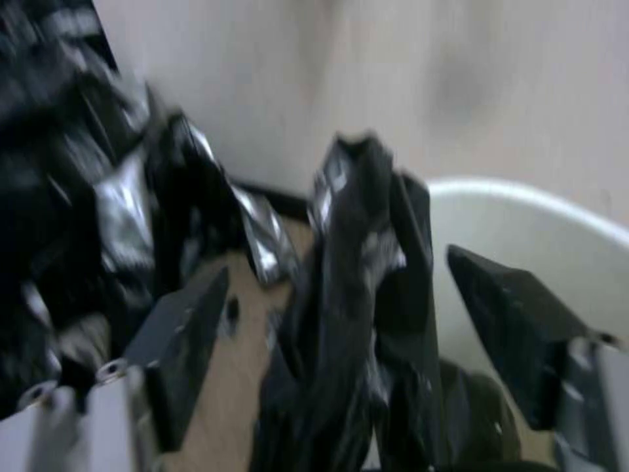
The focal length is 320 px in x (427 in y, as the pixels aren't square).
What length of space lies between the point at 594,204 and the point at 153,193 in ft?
2.04

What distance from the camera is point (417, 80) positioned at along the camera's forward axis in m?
0.44

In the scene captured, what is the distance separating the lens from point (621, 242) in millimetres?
222

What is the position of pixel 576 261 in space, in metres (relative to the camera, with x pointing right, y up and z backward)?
(0.210, -0.013, -0.249)

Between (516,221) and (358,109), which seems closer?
(516,221)

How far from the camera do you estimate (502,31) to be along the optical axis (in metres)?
0.37

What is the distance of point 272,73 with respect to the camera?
0.52 metres

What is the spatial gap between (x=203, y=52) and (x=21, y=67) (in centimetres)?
25.6

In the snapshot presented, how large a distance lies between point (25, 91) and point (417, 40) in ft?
1.79

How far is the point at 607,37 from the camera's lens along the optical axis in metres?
0.34

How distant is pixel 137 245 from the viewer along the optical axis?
1.468 feet

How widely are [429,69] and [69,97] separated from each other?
1.708 feet

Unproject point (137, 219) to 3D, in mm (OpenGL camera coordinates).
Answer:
(-245, 20, -444)

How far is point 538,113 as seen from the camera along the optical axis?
40.1cm

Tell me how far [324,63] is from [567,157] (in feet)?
1.14

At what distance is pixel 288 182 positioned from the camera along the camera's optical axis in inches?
24.90

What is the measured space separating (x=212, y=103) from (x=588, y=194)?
0.61 metres

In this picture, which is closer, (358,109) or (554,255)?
(554,255)

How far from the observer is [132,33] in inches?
22.88

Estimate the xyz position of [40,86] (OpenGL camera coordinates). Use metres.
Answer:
(-0.392, 0.164, -0.455)
